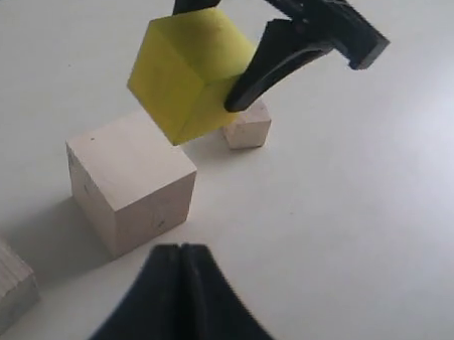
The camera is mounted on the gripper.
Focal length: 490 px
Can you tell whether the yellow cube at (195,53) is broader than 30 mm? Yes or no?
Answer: Yes.
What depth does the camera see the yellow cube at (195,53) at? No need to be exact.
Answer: Roughly 28 cm.
